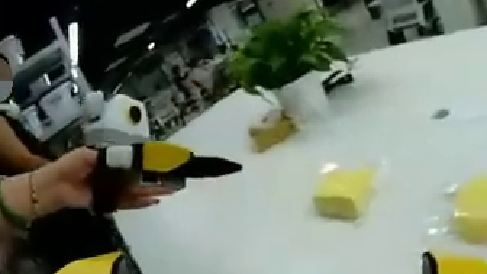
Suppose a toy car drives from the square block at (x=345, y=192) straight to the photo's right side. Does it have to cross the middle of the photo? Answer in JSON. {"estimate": "no"}
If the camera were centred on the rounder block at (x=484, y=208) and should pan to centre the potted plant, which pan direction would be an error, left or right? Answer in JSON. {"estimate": "right"}
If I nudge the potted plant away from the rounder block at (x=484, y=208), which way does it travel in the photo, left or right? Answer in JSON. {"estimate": "left"}
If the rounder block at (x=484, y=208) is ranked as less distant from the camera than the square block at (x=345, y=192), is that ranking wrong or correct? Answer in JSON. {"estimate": "correct"}
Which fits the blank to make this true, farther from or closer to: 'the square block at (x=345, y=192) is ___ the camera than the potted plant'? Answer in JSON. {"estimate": "closer to"}
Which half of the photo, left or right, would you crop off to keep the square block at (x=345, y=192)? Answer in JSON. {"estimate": "left"}
